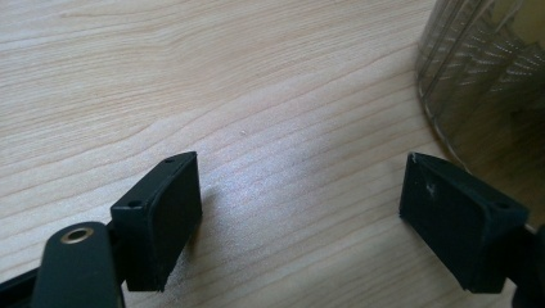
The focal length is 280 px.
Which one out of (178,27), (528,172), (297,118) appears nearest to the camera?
(528,172)

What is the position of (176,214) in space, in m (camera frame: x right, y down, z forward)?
(-0.026, 0.016, 0.075)

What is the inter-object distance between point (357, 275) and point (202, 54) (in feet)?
0.404

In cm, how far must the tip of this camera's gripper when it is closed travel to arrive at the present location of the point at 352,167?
2.3

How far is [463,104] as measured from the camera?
0.102 meters

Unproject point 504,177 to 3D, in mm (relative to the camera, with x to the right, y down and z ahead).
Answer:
(71, 7, 85)

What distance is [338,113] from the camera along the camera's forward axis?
12.5cm

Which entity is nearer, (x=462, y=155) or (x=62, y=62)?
(x=462, y=155)

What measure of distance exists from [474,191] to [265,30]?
127mm

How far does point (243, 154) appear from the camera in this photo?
0.115 metres

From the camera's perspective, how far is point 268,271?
93 millimetres

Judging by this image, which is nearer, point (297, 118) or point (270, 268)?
point (270, 268)

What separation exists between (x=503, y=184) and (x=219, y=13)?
155 mm

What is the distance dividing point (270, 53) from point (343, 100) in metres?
0.046

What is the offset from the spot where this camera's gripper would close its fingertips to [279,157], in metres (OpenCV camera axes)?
(-0.007, -0.007, 0.001)

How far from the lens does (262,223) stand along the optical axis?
101 millimetres

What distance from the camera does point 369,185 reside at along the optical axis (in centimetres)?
10.8

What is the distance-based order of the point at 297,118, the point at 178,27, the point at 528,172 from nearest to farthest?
the point at 528,172 < the point at 297,118 < the point at 178,27

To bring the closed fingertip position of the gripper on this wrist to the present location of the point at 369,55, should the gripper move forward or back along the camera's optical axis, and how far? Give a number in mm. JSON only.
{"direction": "forward", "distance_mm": 29}

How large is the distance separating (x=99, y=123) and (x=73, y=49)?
55 millimetres

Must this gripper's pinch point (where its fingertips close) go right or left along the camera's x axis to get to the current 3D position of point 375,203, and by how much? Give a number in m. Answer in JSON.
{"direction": "right", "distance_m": 0.029}

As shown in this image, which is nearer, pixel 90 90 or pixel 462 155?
pixel 462 155

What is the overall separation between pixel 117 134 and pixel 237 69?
62 millimetres

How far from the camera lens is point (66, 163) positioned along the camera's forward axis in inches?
4.43

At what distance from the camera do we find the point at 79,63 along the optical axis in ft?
0.458

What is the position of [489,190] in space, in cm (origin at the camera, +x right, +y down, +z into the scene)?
(5.2, 0.9, 6.7)

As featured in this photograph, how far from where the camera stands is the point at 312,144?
0.117 m
